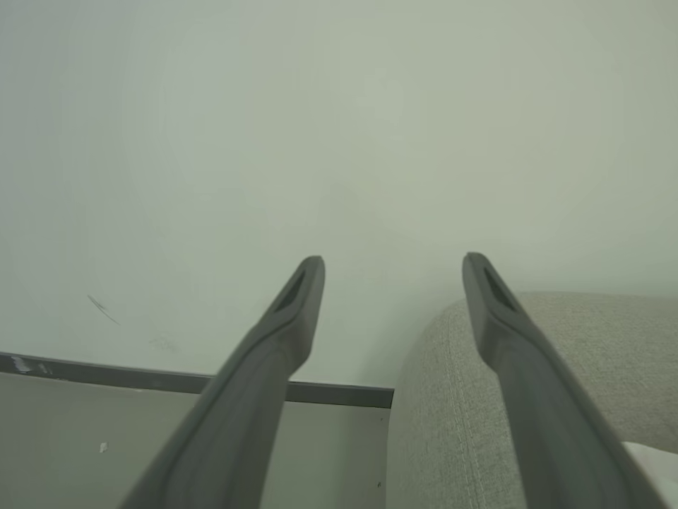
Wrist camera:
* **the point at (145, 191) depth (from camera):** 17.6 inches
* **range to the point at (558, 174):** 14.0 inches
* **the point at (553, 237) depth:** 15.4 inches
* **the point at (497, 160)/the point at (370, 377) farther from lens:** The point at (370, 377)
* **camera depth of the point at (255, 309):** 20.5 inches
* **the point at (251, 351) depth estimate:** 3.0 inches
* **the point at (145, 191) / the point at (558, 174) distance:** 18.8 inches
